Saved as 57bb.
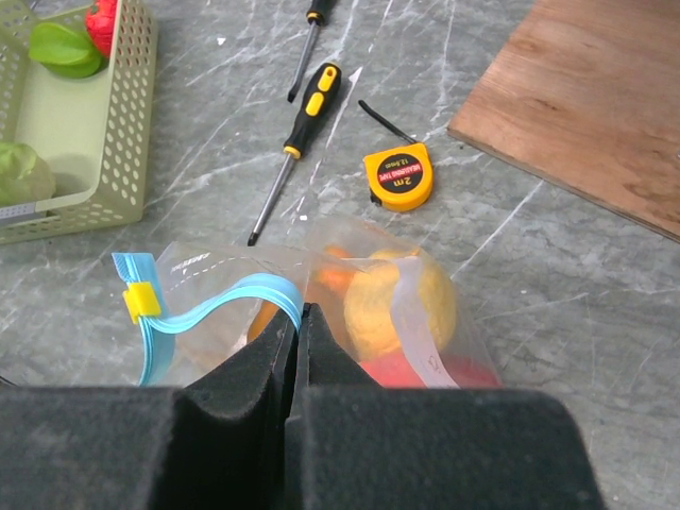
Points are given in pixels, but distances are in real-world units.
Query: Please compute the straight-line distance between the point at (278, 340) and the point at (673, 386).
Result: 0.347 m
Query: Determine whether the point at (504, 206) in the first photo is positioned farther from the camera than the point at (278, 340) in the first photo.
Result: yes
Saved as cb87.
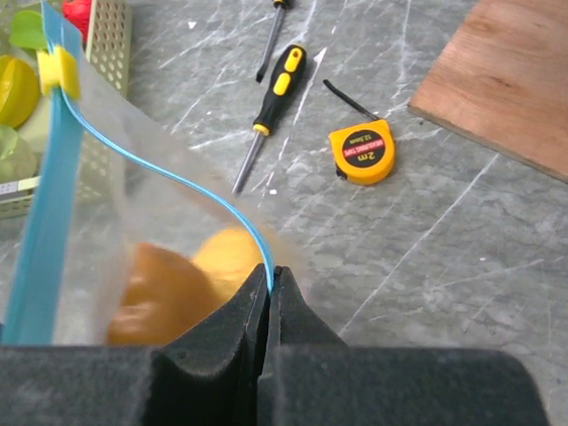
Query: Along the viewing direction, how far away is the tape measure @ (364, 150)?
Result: 0.406 m
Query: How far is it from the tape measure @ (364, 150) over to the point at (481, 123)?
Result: 0.109 m
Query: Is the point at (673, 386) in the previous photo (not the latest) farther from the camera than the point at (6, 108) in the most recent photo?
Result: no
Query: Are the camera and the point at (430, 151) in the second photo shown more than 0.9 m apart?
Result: no
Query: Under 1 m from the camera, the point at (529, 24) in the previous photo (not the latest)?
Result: yes
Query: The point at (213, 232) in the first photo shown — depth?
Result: 0.450 m
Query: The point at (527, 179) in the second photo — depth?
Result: 0.381 m
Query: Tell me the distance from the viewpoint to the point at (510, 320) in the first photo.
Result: 0.371 m
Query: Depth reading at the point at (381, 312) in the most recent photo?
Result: 0.374 m
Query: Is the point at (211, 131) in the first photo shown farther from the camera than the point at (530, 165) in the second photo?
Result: yes
